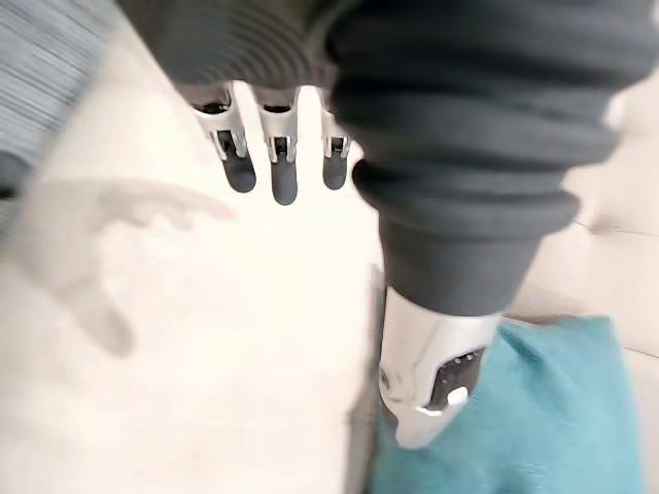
Q: Is the spot at pixel (457,303) nearer to the camera than the spot at pixel (32,337), or the other way round?
A: The spot at pixel (457,303)
Q: Using depth, how far is the spot at pixel (392,369) from the spot at pixel (378,307)? Give it in meters.
A: 0.245 m
Q: Find the distance between the spot at pixel (378,307) and the camera. Give it in meters.
A: 0.322 m
Q: Which of these is closer to the viewer: the spot at pixel (607,247) or the spot at pixel (392,369)?
A: The spot at pixel (392,369)
Q: Would you say the spot at pixel (208,37) sits under 0.044 m away from the camera?
A: No
